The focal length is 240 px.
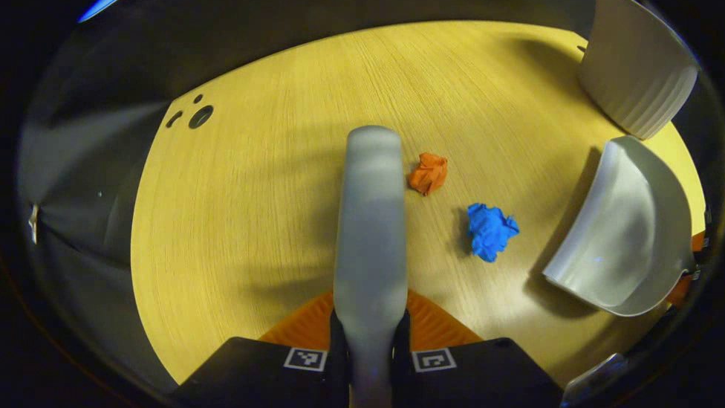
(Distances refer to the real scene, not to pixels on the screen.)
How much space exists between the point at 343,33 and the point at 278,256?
1.321ft

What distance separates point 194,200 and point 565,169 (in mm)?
425

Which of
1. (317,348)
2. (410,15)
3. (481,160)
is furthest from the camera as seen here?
(410,15)

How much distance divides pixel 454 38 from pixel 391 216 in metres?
0.38

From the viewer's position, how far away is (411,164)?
0.699 ft

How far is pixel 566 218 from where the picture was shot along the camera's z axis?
0.547 ft

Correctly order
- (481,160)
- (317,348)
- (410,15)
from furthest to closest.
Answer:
(410,15), (481,160), (317,348)

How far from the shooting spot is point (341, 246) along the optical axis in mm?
120

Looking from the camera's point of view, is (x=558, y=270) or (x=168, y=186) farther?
(x=168, y=186)

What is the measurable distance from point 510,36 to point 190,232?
24.29 inches

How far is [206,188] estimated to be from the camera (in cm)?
24.2

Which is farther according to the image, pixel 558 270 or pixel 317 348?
pixel 558 270

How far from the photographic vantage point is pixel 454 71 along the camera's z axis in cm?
25.0

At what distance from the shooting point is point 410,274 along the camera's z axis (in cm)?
18.2

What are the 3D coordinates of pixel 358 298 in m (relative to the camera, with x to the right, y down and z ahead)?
(-0.002, 0.051, 0.106)

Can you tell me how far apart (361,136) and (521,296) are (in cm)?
19.5

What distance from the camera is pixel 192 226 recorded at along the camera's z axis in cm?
22.8

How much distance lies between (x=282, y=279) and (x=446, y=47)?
406 mm

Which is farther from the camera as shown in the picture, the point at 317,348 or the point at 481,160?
the point at 481,160

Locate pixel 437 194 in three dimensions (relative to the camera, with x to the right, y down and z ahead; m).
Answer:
(0.065, -0.009, 0.201)

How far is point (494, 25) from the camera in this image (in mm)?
284

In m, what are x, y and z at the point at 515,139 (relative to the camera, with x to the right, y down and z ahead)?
(0.161, -0.074, 0.204)

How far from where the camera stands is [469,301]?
0.543 ft
